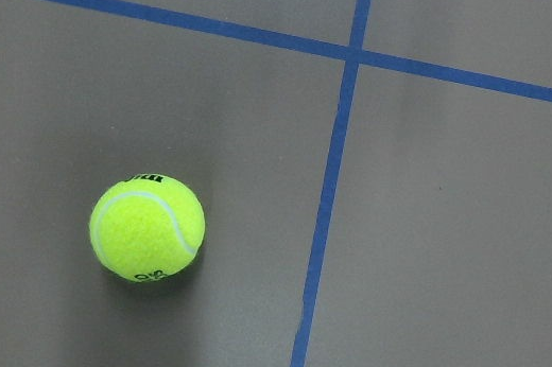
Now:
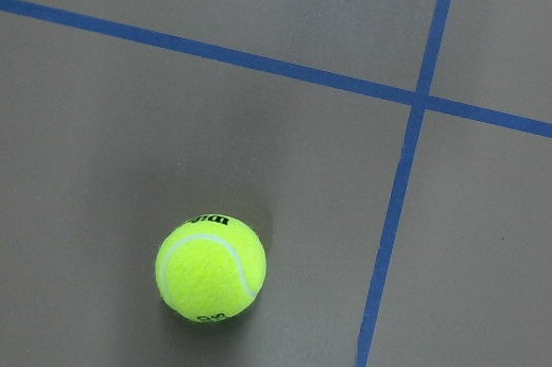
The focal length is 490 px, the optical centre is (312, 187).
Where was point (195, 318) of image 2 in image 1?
[133, 277]
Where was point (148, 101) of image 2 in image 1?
[77, 64]
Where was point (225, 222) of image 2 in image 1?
[159, 179]
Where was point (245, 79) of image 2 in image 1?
[177, 38]
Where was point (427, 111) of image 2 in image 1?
[361, 66]
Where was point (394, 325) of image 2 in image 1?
[338, 278]
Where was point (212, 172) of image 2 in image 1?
[148, 134]
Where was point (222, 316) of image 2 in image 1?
[160, 274]
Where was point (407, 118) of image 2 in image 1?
[341, 73]
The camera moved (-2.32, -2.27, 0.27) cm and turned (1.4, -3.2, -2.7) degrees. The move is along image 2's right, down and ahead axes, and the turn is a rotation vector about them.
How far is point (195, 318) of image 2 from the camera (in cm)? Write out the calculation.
Match in image 1: (133, 277)
Lens distortion: small
Corrected for the turn = (133, 277) rotated by (-1.4, 3.2, 2.7) degrees = (158, 280)
Shift in y = 280 - 318 = -38 px
Pixels from centre = 280 - 187 = 93 px
Depth = (focal length × move down - pixels from centre × move ahead) / shift = (490 × (-2.27) - 93 × 0.27) / (-38) = (-1112.3 - 25.11) / (-38) = -1137.41 / (-38) = 29.9 cm
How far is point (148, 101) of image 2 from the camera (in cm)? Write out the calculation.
Match in image 1: (77, 64)
Lens distortion: small
Corrected for the turn = (77, 64) rotated by (-1.4, 3.2, 2.7) degrees = (117, 70)
Shift in x = 117 - 148 = -31 px
Pixels from centre = 117 - 312 = -195 px
Depth = (focal length × move right - pixels from centre × move ahead) / shift = (490 × (-2.32) - (-195) × 0.27) / (-31) = (-1136.8 - (-52.65)) / (-31) = -1084.15 / (-31) = 35.0 cm
